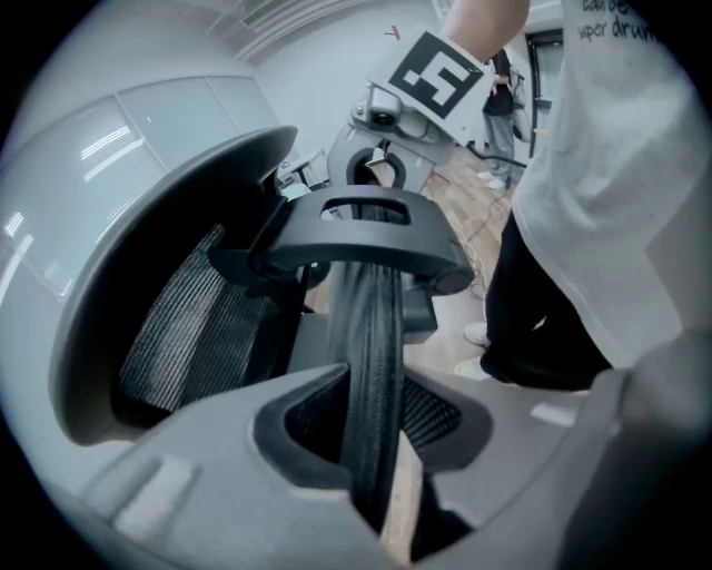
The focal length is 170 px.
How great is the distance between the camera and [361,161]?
148 mm

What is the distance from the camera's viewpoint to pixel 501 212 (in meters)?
1.31

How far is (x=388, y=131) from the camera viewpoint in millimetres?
114

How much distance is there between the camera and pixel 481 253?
3.888 feet

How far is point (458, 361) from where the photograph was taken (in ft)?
2.91

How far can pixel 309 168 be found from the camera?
206.8 centimetres

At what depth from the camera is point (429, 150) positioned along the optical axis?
119mm

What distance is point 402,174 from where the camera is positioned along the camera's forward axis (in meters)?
0.14

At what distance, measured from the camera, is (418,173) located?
0.441ft

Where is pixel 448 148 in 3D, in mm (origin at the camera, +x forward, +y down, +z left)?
(116, -125, -83)
